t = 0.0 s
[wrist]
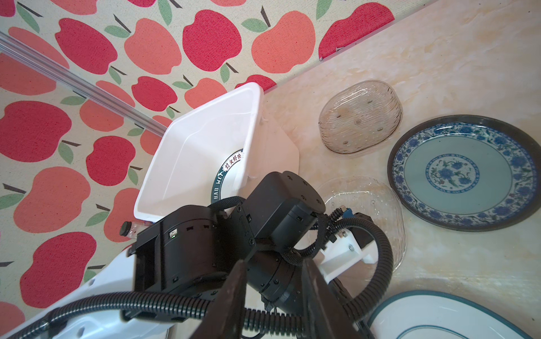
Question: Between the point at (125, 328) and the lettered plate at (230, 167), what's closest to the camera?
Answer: The point at (125, 328).

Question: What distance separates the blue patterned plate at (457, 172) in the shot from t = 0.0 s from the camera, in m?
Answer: 0.255 m.

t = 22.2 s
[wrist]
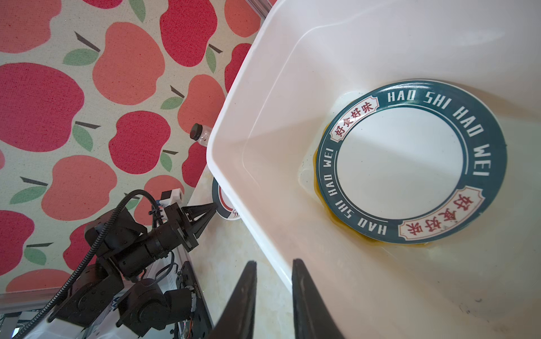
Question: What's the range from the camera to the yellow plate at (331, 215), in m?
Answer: 0.260 m.

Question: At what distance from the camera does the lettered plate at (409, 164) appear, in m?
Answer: 0.215 m.

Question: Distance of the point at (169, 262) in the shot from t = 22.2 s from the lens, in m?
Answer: 0.594 m.

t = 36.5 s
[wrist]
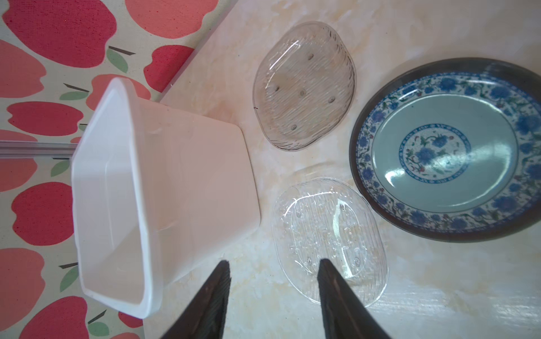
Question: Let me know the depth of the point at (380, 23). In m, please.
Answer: 0.214 m.

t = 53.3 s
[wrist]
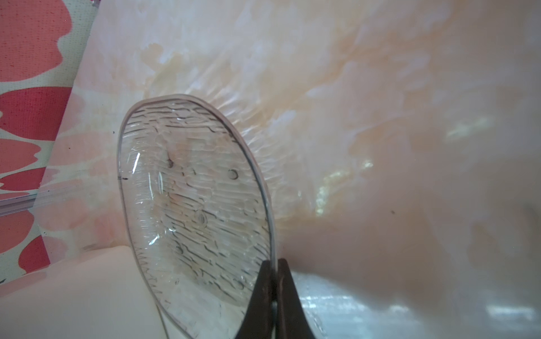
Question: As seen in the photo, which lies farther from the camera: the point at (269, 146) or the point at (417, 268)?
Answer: The point at (269, 146).

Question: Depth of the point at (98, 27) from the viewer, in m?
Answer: 0.173 m.

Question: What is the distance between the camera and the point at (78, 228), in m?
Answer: 0.309 m.

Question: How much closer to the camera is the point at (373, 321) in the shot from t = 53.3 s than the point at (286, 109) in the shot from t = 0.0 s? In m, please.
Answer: 0.445 m.

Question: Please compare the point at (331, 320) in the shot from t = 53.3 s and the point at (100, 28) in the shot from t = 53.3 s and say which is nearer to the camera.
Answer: The point at (331, 320) in the shot from t = 53.3 s.

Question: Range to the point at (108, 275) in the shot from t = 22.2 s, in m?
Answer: 0.312 m.

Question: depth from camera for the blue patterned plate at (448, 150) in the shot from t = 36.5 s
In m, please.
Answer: 0.179 m.

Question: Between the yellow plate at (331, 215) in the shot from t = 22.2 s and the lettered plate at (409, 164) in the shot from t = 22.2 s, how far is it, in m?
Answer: 0.109 m.

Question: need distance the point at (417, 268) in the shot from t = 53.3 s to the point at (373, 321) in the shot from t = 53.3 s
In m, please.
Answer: 0.031 m.

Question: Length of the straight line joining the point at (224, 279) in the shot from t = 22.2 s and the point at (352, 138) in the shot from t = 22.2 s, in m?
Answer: 0.378 m.

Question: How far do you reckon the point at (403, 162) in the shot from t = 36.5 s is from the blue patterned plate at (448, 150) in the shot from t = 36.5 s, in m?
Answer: 0.037 m.

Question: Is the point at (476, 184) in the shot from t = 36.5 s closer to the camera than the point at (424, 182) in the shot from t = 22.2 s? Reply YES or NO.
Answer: YES.

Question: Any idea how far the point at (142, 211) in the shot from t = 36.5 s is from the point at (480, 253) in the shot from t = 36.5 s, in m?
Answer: 0.303 m.

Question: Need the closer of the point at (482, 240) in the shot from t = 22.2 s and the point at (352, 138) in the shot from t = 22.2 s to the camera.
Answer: The point at (482, 240) in the shot from t = 22.2 s.

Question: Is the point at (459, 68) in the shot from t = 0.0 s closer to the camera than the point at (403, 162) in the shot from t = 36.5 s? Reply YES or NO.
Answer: NO.

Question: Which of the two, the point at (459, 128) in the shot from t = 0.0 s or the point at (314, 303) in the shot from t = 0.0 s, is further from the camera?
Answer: The point at (459, 128) in the shot from t = 0.0 s.

